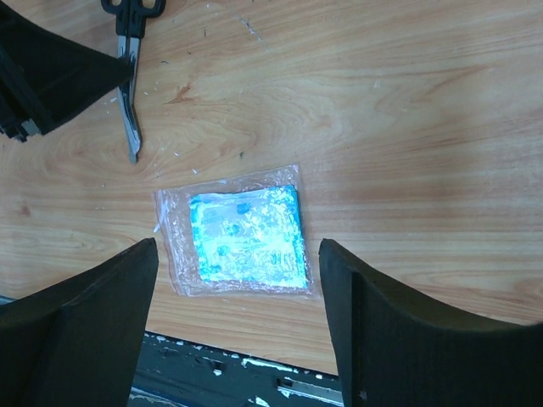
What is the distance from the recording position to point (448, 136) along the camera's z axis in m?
0.19

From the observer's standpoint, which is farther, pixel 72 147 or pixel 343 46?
pixel 72 147

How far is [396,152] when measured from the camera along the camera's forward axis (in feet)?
0.68

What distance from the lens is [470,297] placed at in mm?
204

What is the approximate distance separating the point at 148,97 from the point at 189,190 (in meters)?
0.08

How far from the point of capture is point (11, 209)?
0.41m

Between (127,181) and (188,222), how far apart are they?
0.07 m

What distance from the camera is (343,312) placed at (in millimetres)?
113

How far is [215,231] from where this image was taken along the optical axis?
10.65 inches

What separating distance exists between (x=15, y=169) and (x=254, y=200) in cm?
30.7

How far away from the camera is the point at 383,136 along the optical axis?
0.21 meters

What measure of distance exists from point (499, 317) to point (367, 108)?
0.435 feet

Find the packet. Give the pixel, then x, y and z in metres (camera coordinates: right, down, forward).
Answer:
(245, 235), at (-0.018, 0.022, 0.257)

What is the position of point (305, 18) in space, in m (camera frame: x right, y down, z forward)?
(0.020, -0.109, 0.215)

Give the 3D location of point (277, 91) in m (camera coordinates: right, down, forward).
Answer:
(0.004, -0.071, 0.231)

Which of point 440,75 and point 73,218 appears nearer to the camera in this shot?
point 440,75

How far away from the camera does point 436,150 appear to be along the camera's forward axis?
0.20 metres

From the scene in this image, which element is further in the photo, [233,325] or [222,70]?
[233,325]
